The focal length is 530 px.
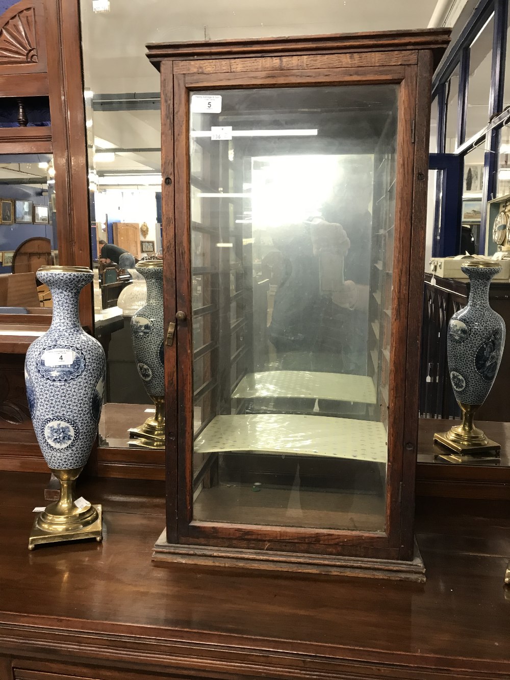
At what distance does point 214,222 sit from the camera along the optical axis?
42.1 inches

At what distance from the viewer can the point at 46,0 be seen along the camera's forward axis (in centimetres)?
134

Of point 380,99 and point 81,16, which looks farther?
point 81,16

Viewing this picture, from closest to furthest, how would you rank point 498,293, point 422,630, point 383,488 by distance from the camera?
point 422,630
point 383,488
point 498,293

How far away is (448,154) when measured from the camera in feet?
4.29

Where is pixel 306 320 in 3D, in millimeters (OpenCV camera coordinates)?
(107, -40, 1104)

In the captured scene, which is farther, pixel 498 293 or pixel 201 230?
pixel 498 293

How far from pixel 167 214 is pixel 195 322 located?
0.22 metres

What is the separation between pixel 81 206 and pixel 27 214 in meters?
0.17

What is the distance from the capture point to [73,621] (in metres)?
0.92

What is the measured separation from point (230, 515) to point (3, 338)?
2.59 feet

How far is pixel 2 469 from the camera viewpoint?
1.59 metres

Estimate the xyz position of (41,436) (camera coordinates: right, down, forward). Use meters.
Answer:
(-0.46, 0.21, 1.16)

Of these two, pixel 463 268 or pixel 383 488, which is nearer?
pixel 383 488

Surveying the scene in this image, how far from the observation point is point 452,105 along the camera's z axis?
1.29 metres

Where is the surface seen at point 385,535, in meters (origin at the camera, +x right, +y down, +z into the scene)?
(0.26, 0.39, 1.05)

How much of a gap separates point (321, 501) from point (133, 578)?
403 millimetres

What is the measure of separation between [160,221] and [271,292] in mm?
390

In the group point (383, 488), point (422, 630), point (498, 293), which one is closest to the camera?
point (422, 630)

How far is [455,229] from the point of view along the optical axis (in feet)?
4.24

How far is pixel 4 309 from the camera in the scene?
58.9 inches

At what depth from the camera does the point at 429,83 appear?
928mm

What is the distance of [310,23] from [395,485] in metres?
1.22
